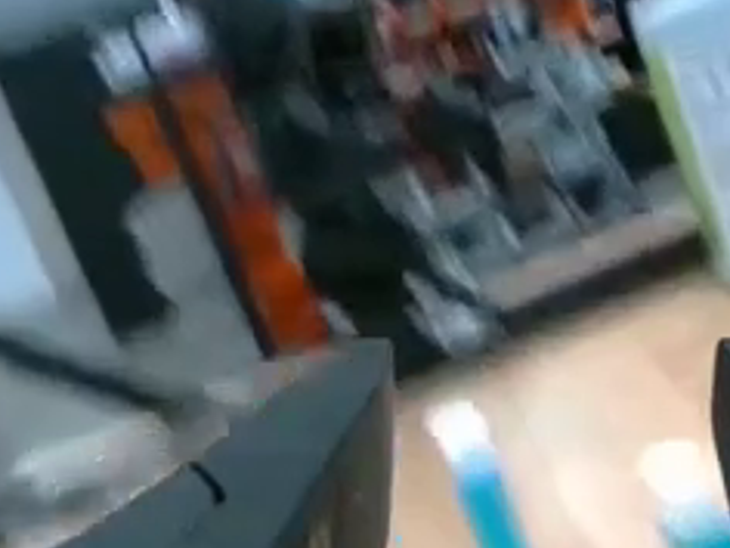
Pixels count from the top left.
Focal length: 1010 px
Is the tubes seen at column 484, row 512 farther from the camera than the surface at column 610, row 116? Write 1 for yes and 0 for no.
0
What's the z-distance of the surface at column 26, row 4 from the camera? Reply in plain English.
The depth is 13.3 feet.
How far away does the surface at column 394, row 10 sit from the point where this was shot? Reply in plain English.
Estimated at 7.6 feet.
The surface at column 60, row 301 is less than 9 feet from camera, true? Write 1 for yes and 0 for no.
0
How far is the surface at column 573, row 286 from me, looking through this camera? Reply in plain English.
Approximately 2.6 feet.
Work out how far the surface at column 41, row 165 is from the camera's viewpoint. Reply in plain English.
13.8 feet.
